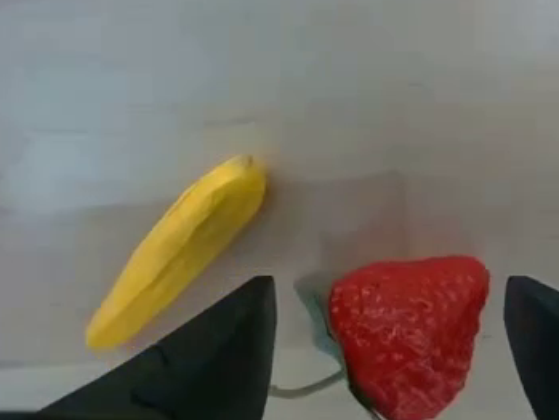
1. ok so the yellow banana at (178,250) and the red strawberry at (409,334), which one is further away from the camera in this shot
The yellow banana
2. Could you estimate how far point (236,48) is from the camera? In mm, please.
105 millimeters
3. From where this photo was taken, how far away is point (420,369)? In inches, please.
3.9 inches
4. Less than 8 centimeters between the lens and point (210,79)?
No
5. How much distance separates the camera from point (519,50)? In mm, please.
93 millimeters
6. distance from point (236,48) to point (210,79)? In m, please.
0.008 meters
